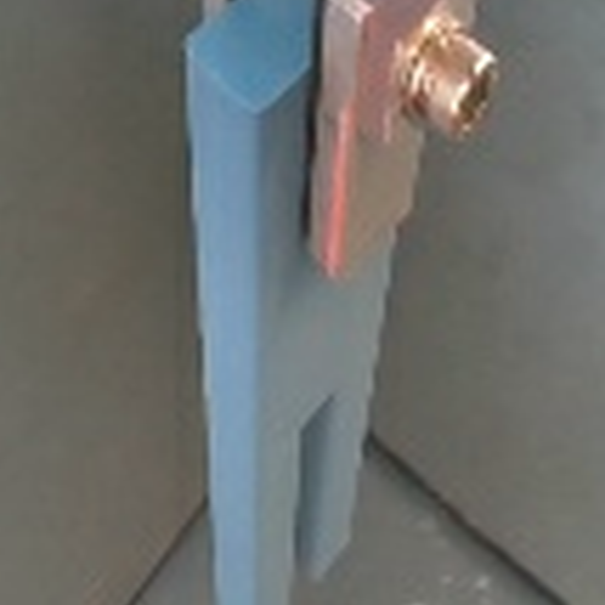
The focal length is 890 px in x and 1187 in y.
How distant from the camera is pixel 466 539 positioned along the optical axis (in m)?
0.442

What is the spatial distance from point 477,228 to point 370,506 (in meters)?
0.116

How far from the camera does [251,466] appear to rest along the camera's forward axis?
0.626 feet

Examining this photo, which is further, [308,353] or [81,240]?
[81,240]

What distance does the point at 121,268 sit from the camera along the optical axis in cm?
41.2

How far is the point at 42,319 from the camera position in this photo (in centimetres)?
38.8

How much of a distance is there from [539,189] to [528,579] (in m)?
0.141

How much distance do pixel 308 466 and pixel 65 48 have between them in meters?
0.232

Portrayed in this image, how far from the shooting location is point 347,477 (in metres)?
0.234

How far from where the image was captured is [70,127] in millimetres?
397

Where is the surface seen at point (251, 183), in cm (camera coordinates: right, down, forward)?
(-0.8, -1.3, 13.6)

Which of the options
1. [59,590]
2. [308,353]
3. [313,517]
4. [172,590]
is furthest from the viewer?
[172,590]

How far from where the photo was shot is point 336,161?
0.434 feet

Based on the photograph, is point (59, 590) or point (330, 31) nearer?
point (330, 31)

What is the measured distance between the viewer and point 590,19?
0.417m

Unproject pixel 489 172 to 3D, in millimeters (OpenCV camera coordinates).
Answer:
(89, -46, 434)

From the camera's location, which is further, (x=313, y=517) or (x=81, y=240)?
(x=81, y=240)

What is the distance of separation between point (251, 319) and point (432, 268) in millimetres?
297

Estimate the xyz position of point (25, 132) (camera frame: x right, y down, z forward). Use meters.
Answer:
(-0.122, -0.056, 0.385)

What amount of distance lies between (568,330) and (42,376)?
24.1cm

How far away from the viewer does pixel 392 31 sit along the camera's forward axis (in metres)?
0.116

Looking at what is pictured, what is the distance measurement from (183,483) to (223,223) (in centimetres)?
29.8

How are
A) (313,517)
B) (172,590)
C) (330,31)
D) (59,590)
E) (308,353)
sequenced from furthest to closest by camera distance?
(172,590), (59,590), (313,517), (308,353), (330,31)
